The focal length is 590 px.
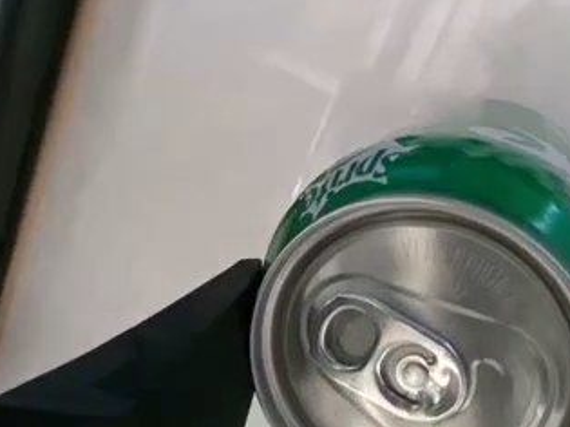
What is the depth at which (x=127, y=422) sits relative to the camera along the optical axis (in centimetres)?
6.5

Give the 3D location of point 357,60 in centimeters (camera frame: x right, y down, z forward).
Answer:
(2.4, -5.0, 18.8)

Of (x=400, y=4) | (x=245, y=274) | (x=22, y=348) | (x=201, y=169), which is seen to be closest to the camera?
(x=245, y=274)

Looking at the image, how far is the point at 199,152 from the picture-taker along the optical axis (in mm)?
218

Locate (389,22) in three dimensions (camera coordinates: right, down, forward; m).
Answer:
(0.033, -0.061, 0.181)

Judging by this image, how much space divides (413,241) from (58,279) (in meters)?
0.212

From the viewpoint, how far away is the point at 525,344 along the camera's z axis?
0.236 feet

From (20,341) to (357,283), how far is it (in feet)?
0.767

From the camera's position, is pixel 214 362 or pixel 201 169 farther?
pixel 201 169

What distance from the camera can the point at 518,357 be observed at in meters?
0.072

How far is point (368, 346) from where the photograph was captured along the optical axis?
0.079 metres

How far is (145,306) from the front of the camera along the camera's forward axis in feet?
0.803

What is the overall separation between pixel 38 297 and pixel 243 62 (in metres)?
0.138

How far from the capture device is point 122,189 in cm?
23.4

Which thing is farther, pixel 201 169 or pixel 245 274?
pixel 201 169

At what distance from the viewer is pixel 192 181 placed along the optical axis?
0.222m

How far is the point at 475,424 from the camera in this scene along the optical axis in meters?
0.075

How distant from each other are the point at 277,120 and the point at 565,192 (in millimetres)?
136

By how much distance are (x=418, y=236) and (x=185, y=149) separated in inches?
6.08

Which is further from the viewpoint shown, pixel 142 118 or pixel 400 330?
pixel 142 118

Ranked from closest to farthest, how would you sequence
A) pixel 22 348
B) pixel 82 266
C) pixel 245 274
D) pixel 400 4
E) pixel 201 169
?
pixel 245 274 → pixel 400 4 → pixel 201 169 → pixel 82 266 → pixel 22 348

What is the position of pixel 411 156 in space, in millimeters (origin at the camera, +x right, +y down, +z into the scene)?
(18, -8, 83)

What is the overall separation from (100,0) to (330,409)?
0.600 ft
